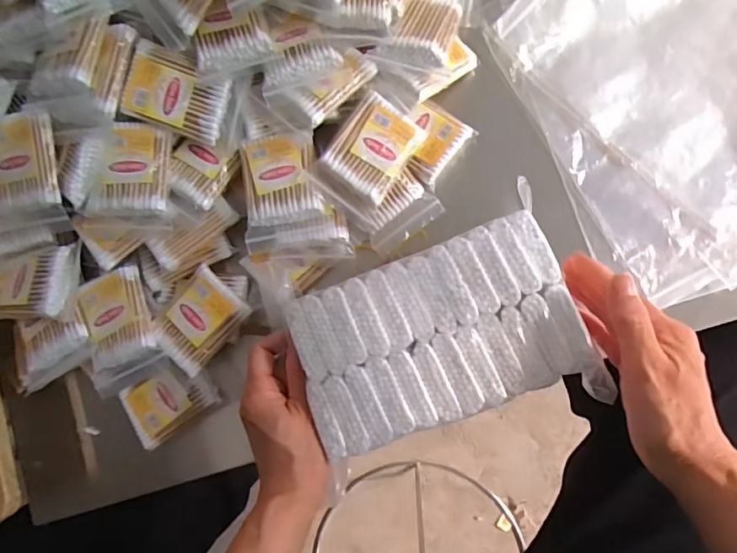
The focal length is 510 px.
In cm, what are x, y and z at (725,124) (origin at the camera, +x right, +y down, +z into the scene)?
(28.0, -11.9, 39.7)

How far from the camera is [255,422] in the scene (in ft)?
1.15

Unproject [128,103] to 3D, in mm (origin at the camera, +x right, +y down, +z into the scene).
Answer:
(-178, -129, 376)

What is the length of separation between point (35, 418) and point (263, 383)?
23.2 cm

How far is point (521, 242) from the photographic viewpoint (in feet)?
1.12

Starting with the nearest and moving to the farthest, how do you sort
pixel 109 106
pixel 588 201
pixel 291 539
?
pixel 291 539, pixel 109 106, pixel 588 201

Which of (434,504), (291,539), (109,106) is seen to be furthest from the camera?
(434,504)

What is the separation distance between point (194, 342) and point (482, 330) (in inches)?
8.73

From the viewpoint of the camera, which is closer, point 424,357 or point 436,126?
point 424,357

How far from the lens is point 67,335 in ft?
1.29

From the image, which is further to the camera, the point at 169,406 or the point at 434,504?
the point at 434,504

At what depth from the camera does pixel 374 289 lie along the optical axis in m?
0.35

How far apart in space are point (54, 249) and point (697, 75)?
528mm

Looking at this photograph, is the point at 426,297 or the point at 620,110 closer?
the point at 426,297

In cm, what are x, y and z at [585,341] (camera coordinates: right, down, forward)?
(14.0, 4.2, 32.7)

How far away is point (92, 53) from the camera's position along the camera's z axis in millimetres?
366

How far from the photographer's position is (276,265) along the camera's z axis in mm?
400

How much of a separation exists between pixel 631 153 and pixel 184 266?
36.9 centimetres

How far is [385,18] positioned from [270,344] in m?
0.26

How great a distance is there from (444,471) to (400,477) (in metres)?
0.07

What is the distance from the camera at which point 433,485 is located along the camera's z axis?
82.4 centimetres

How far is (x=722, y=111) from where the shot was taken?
1.307 feet

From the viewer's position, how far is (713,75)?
40.2cm
